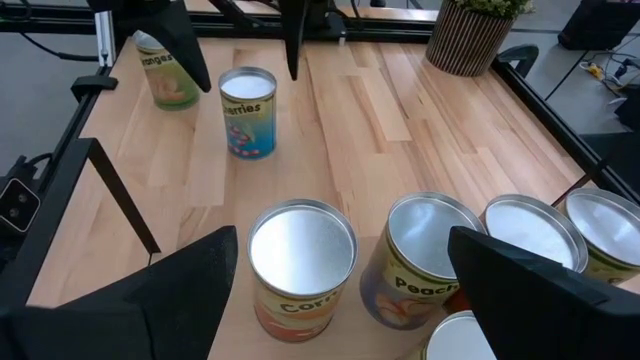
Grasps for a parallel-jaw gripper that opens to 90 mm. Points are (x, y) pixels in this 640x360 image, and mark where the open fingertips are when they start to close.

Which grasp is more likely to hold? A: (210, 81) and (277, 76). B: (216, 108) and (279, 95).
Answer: B

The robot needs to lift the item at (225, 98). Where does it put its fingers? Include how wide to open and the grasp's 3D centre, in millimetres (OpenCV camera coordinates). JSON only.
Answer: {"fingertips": [[212, 104], [284, 102]], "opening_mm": 88, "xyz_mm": [-85, -97, 401]}

